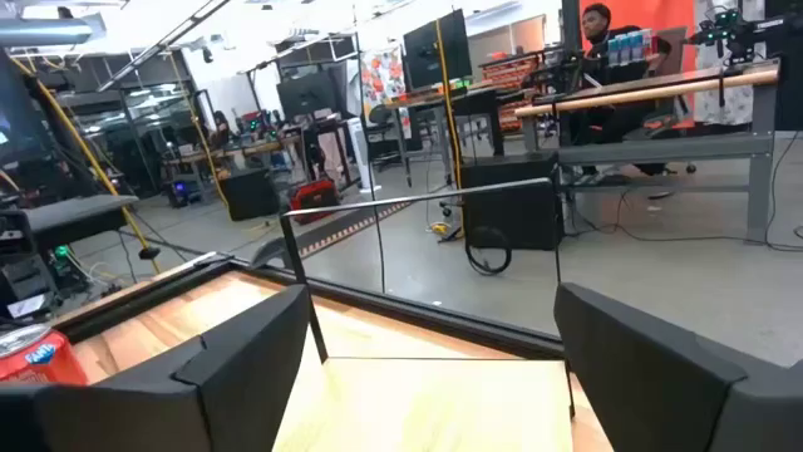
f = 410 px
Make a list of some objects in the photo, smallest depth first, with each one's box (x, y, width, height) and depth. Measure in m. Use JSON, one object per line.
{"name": "light wooden board", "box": [274, 358, 299, 94], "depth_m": 0.296}
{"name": "wooden top desk", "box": [74, 272, 537, 180], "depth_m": 0.309}
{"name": "red soda can", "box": [0, 325, 88, 60], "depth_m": 0.334}
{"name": "wooden top desk", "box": [516, 60, 263, 58], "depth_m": 1.787}
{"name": "black office chair", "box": [625, 26, 71, 147], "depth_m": 2.185}
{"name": "black box", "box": [460, 152, 105, 98], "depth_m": 2.374}
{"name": "black computer monitor", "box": [404, 10, 69, 79], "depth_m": 2.765}
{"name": "wooden top desk", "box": [384, 80, 114, 29], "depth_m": 3.022}
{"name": "black computer monitor", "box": [277, 70, 62, 48], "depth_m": 4.198}
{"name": "black office chair", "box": [368, 104, 32, 67], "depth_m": 4.262}
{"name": "wooden top desk", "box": [164, 137, 136, 27], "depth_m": 4.438}
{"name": "black box", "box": [220, 170, 60, 51], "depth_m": 4.466}

